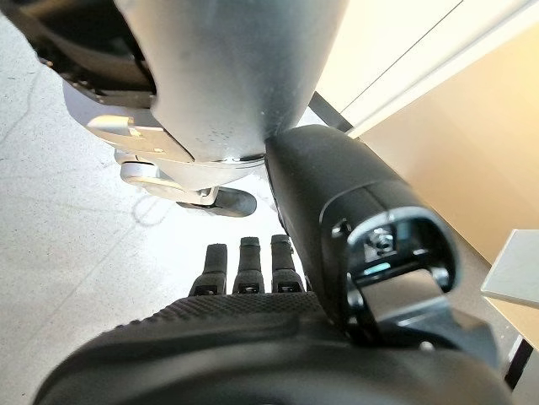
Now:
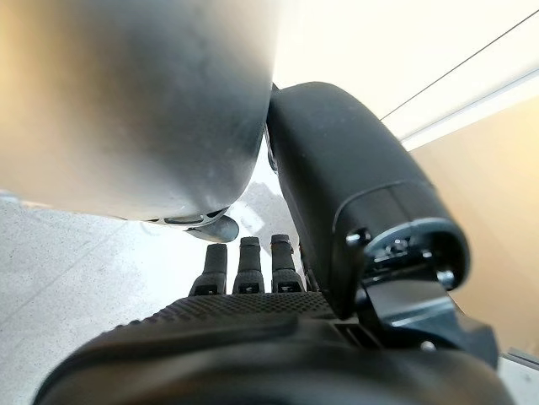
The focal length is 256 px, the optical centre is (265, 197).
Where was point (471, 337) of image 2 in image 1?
on the gripper
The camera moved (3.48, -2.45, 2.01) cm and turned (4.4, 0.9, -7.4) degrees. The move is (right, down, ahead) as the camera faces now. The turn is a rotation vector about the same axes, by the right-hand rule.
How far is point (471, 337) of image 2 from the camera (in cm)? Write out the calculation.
Match in image 1: it moves with the camera, so can't triangulate
Estimated depth ~ 4.5 cm
